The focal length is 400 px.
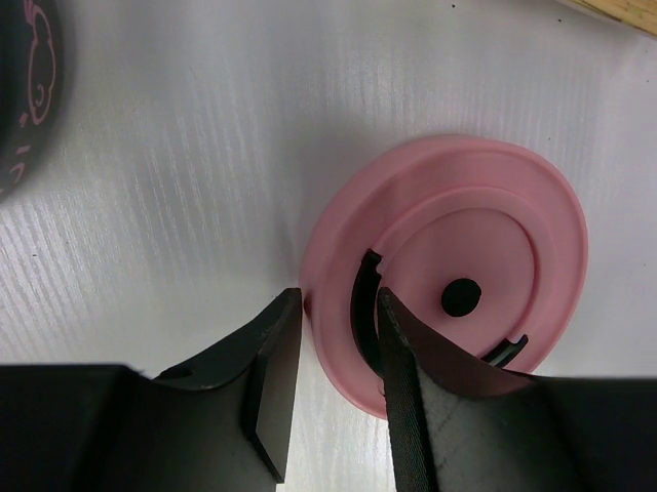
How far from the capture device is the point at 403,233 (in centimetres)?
14.2

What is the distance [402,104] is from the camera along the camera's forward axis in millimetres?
145

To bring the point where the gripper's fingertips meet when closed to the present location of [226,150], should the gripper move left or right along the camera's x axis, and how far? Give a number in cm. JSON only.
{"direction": "left", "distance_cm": 3.7}

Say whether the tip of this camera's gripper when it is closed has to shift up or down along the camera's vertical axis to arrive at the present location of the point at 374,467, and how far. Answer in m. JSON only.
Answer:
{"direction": "down", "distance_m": 0.095}

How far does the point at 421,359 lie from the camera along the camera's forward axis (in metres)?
0.082

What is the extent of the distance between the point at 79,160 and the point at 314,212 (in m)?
0.078

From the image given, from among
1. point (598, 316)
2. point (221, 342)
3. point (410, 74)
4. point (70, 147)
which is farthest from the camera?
point (598, 316)

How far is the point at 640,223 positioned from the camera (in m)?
0.197

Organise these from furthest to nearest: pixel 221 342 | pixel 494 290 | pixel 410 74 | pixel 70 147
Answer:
pixel 494 290, pixel 410 74, pixel 70 147, pixel 221 342

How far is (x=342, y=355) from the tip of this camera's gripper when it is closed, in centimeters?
2.3

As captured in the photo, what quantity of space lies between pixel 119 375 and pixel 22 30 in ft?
0.278

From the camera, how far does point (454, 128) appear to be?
154 mm

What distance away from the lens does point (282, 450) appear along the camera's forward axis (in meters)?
0.105

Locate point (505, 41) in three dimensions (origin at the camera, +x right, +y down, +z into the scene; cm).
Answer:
(6.4, -7.6, 14.7)

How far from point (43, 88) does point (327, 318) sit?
10.6cm

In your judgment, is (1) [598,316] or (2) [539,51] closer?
(2) [539,51]

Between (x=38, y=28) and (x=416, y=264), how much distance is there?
0.419 ft

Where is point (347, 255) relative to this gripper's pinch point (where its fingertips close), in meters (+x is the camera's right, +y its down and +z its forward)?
(0.004, -0.016, -0.008)

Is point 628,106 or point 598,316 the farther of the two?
point 598,316

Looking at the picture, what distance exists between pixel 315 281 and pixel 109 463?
0.360ft

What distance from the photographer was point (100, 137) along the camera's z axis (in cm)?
12.3

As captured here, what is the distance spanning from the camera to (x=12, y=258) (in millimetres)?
128

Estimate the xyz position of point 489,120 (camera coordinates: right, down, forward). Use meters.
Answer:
(0.061, -0.050, 0.156)

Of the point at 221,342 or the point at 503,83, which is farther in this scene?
the point at 503,83

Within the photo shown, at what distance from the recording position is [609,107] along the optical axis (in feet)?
0.556

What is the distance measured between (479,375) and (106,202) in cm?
12.2

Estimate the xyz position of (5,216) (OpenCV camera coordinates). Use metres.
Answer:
(-0.102, -0.009, 0.123)
